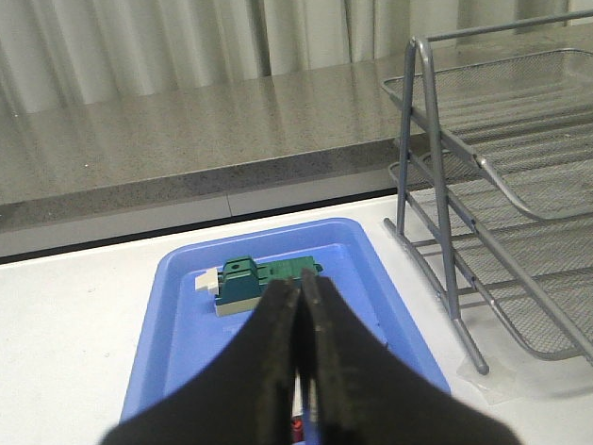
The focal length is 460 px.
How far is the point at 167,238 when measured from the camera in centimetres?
71.3

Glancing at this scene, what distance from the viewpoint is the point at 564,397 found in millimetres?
384

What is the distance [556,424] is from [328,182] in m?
0.44

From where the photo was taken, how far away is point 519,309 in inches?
17.53

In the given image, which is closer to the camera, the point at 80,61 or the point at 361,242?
the point at 361,242

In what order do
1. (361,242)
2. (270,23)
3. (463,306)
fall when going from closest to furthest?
(463,306)
(361,242)
(270,23)

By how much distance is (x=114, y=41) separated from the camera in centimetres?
117.2

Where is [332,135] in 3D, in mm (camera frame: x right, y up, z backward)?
(58, 142, -745)

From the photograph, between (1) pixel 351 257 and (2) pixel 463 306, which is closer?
(2) pixel 463 306

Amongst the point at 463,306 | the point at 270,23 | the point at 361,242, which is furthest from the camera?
the point at 270,23

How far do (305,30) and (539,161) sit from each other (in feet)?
2.87

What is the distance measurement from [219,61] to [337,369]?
1.24 meters

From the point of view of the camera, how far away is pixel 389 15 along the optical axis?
117.8 cm

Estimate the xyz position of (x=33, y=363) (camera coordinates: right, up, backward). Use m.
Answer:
(-0.284, -0.152, -0.512)

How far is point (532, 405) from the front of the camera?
38.2 centimetres

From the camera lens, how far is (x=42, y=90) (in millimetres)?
1211

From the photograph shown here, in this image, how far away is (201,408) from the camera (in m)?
0.07

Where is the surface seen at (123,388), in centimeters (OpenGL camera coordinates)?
(-16.8, -16.2, -46.3)

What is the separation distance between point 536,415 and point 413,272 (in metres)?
0.21

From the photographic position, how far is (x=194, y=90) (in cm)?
119.1

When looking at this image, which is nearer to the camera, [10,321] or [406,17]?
[10,321]

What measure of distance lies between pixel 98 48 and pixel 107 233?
0.69 metres

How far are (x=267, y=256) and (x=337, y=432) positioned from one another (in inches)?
22.02
